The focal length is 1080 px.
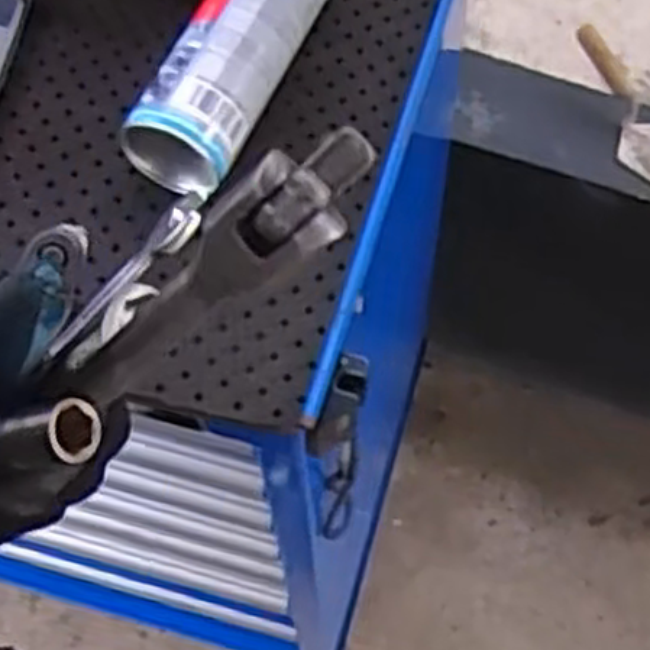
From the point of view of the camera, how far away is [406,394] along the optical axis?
64.12 inches

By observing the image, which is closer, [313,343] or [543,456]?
[313,343]

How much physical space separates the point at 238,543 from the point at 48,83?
0.394 m

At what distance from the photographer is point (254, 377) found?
0.623 m

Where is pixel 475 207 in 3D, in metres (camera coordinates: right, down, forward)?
(0.188, -0.146, 1.335)

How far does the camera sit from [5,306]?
0.347 meters

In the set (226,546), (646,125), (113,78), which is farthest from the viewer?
(646,125)

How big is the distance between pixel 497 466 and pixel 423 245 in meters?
0.360

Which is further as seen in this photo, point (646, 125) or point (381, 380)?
point (381, 380)

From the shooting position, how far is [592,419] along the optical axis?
1.613 meters

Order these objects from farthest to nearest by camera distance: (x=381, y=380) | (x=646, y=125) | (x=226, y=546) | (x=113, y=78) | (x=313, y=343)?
(x=381, y=380) → (x=646, y=125) → (x=226, y=546) → (x=113, y=78) → (x=313, y=343)

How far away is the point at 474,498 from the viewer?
5.165 feet

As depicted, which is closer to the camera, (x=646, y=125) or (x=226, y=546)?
(x=226, y=546)

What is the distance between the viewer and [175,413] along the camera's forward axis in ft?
2.092

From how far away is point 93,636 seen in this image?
58.82 inches

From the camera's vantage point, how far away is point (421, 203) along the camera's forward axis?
4.499 feet

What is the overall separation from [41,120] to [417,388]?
1024 mm

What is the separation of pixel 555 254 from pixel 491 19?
31.09 inches

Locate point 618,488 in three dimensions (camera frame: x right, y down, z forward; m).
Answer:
(0.423, 0.232, 1.571)

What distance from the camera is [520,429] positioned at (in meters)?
1.611

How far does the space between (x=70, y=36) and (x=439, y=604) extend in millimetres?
1022

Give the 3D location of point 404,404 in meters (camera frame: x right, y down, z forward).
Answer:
(0.120, 0.116, 1.635)

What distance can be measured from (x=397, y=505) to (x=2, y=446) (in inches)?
48.86
